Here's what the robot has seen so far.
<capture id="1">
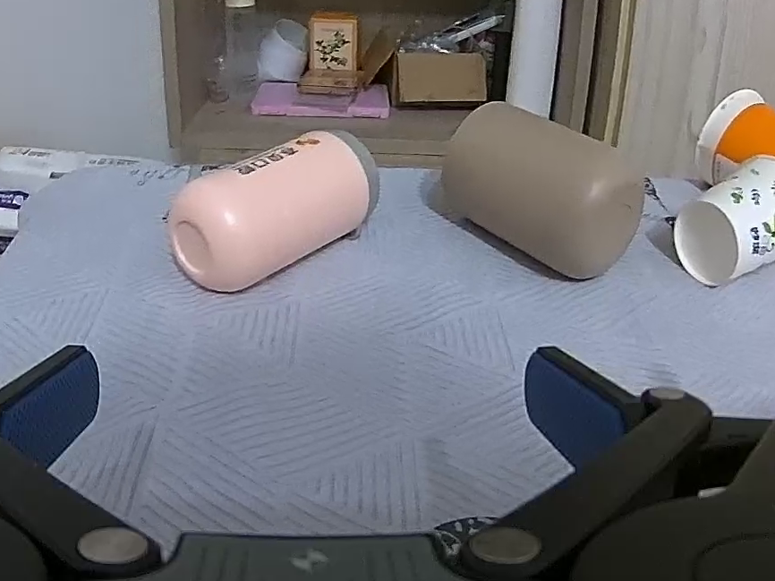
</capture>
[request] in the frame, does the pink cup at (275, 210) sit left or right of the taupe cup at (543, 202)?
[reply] left
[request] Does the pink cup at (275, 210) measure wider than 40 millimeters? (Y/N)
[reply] Y
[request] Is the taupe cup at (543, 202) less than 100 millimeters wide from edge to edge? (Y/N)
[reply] Y
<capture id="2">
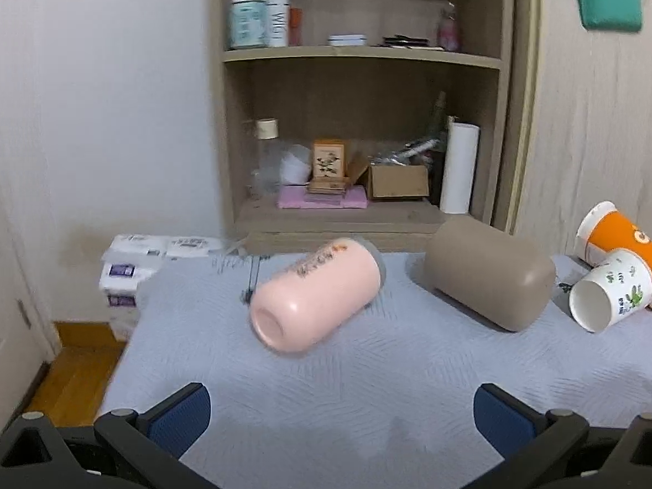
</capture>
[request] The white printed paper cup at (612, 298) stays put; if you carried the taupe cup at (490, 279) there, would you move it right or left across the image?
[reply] right
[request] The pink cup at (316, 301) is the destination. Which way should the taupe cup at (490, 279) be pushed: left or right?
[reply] left
